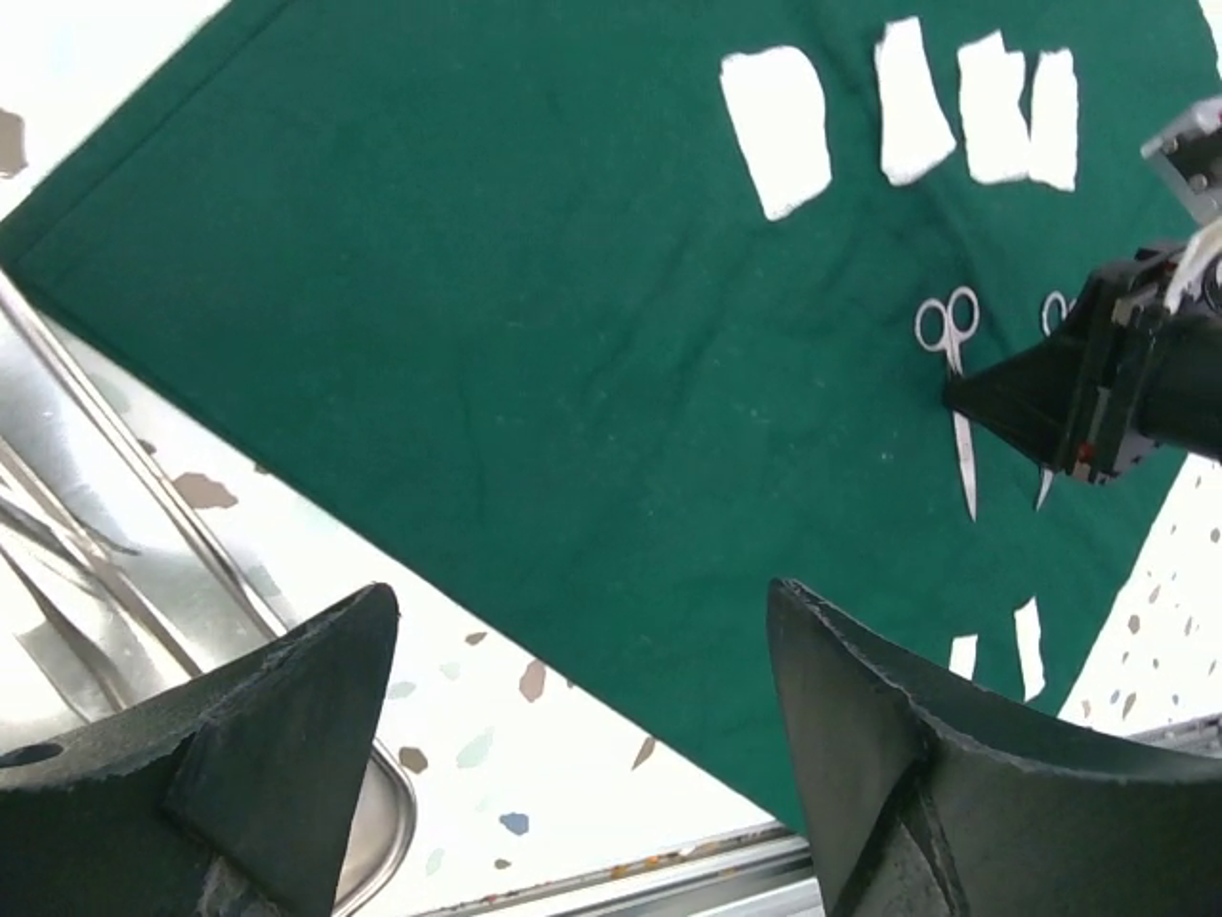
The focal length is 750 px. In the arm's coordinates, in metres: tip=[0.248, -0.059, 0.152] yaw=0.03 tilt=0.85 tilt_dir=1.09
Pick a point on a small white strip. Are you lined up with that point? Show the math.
Small white strip: pixel (770, 86)
Spot straight below the gripper: (406, 489)
Offset right in the picture ~ 0.165 m
Offset up in the picture ~ 0.169 m
Picture right, in the arm's axes = (cos(yaw), sin(yaw)) = (cos(0.03), sin(0.03)) = (1.000, 0.030)
Picture up, in the arm's axes = (-sin(yaw), cos(yaw)) = (-0.030, 1.000)
Move = offset right * picture right + offset up * picture up = 0.165 * (1.000, 0.030) + 0.169 * (-0.030, 1.000) = (0.160, 0.174) m
Goal = tip + move = (0.248, -0.059) + (0.160, 0.174) = (0.408, 0.115) m
Length of the move = sqrt(0.160**2 + 0.174**2) = 0.236 m
Lined up (within 0.02 m)? 0.236 >= 0.02, so no
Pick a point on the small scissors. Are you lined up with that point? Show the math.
Small scissors: pixel (948, 342)
Spot straight below the gripper: (406, 489)
Offset right in the picture ~ 0.298 m
Offset up in the picture ~ 0.059 m
Picture right, in the arm's axes = (cos(yaw), sin(yaw)) = (cos(0.03), sin(0.03)) = (1.000, 0.030)
Picture up, in the arm's axes = (-sin(yaw), cos(yaw)) = (-0.030, 1.000)
Move = offset right * picture right + offset up * picture up = 0.298 * (1.000, 0.030) + 0.059 * (-0.030, 1.000) = (0.296, 0.068) m
Goal = tip + move = (0.248, -0.059) + (0.296, 0.068) = (0.544, 0.009) m
Length of the move = sqrt(0.296**2 + 0.068**2) = 0.304 m
Lined up (within 0.02 m)? 0.304 >= 0.02, so no
